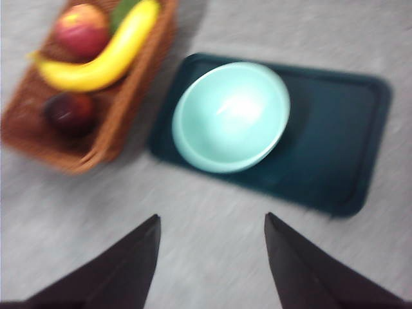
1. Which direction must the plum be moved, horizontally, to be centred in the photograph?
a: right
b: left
a
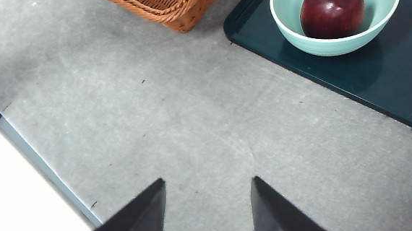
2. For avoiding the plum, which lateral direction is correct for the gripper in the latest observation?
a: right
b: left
b
